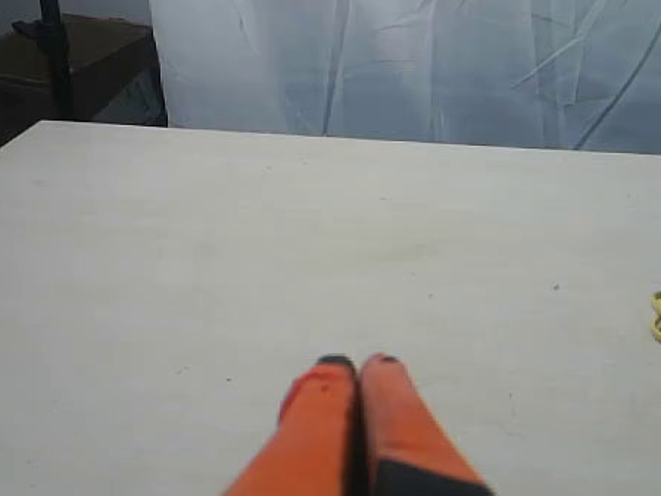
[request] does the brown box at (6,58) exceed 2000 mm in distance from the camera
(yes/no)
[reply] No.
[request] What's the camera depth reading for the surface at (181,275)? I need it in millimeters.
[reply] 499 mm.
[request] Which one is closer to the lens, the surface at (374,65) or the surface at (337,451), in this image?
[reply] The surface at (337,451).
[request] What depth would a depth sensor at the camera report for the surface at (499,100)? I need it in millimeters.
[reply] 783 mm.
